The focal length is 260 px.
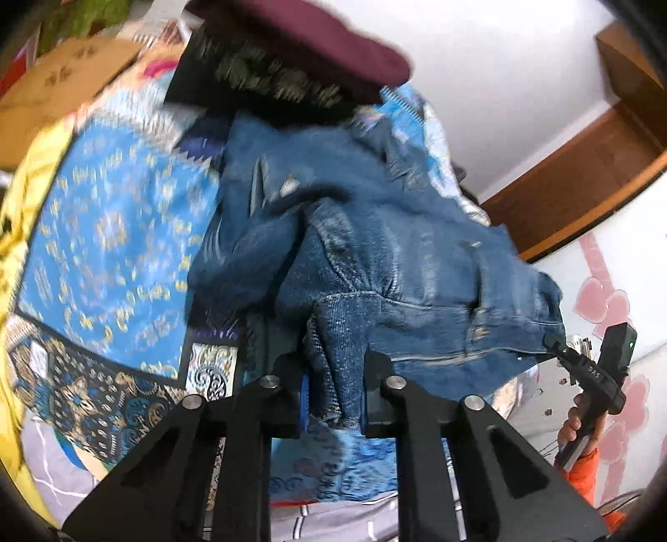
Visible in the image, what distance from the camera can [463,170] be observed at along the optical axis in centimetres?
156.9

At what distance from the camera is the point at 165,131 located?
0.20m

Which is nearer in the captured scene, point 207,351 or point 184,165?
point 207,351

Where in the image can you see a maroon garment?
(300, 46)

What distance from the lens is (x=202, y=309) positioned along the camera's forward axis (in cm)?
19.0

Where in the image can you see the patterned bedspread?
[109, 234]

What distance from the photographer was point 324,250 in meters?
0.12

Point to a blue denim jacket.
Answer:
[400, 250]

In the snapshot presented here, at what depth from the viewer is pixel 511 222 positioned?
1.77m

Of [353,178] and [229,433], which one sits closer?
[229,433]

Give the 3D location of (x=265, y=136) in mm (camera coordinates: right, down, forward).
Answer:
(-69, -135, 231)

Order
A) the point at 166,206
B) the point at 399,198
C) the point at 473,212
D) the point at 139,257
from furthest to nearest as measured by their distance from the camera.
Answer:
the point at 473,212 → the point at 399,198 → the point at 166,206 → the point at 139,257

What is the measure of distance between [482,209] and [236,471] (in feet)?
8.41

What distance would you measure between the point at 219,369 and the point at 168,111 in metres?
0.29

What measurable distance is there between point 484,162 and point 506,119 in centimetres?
48.1

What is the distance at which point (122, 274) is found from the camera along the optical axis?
0.516ft

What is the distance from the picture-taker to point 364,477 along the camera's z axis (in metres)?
0.13

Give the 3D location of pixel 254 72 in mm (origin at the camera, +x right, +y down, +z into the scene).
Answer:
(-89, -221, 215)

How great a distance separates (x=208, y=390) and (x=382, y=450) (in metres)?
0.14

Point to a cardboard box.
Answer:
[63, 88]

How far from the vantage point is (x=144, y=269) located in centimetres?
17.4
